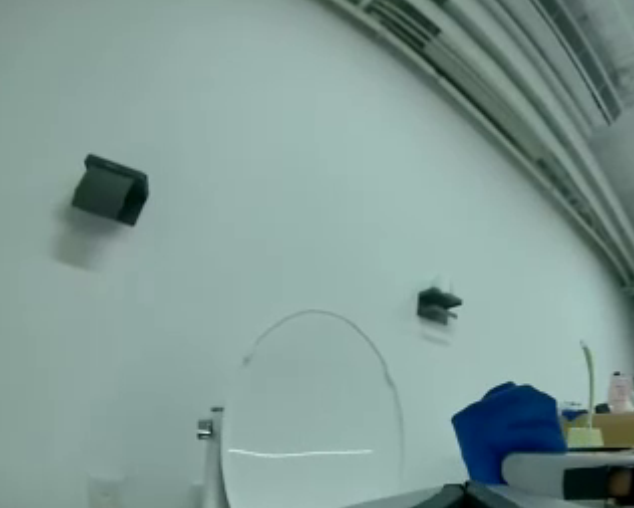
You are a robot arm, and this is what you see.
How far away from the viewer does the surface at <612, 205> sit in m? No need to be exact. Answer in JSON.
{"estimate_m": 2.0}
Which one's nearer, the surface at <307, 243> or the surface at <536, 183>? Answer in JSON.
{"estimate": "surface at <307, 243>"}
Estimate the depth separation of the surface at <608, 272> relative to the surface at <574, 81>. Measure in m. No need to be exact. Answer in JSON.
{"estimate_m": 0.8}
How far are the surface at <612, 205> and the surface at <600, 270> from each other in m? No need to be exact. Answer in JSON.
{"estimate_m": 0.8}
